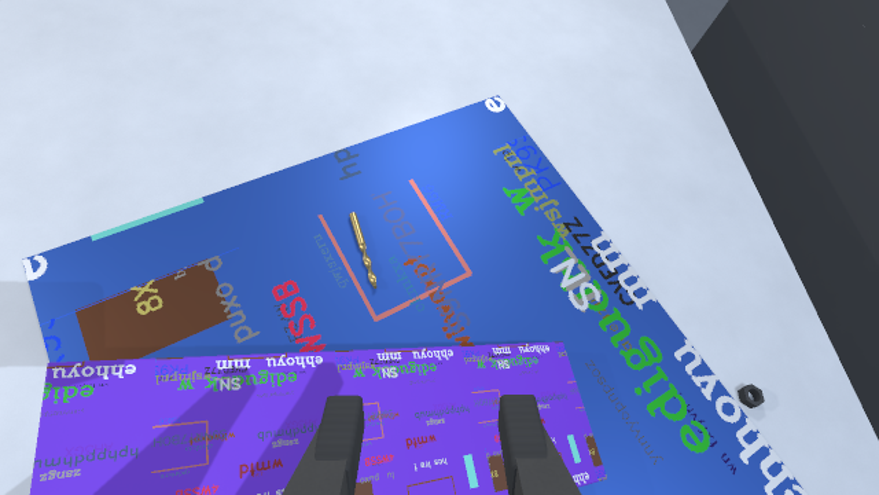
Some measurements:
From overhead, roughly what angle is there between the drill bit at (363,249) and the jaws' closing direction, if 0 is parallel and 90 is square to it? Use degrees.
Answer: 71
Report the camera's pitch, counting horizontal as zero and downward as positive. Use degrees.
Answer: 61
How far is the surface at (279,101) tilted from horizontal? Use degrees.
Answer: 0
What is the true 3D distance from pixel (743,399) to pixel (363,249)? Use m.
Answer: 0.270
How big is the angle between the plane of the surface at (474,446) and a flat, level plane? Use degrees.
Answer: 23
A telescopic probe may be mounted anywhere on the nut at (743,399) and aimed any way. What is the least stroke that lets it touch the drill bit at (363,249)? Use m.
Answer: 0.251
